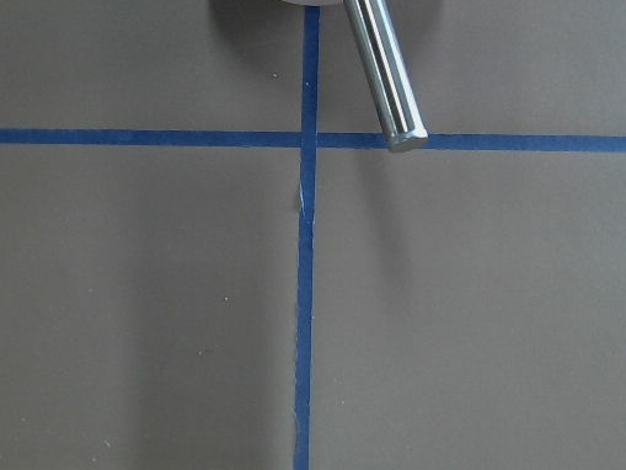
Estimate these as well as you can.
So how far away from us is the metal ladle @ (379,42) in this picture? about 26 centimetres
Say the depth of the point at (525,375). about 36 centimetres
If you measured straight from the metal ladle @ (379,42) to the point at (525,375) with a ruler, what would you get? about 23 centimetres
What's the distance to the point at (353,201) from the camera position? about 37 centimetres
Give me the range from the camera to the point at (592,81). about 35 centimetres
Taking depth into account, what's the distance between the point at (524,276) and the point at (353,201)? about 12 centimetres
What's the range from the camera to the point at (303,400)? about 37 centimetres
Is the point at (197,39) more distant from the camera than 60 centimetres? no
